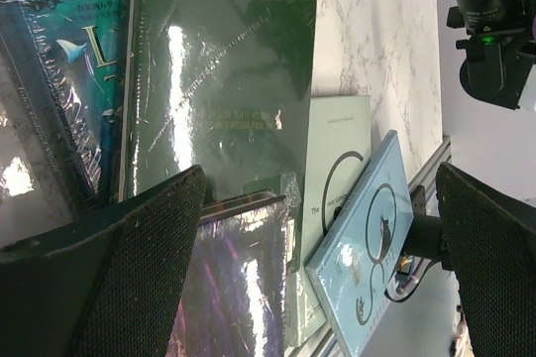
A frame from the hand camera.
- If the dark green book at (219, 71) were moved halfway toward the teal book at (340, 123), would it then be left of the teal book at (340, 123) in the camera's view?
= yes
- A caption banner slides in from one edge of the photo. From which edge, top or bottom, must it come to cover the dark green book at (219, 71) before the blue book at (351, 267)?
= top
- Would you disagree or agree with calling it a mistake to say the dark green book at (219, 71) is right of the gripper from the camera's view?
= agree
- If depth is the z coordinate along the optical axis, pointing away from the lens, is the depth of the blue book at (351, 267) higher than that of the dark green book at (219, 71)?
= yes
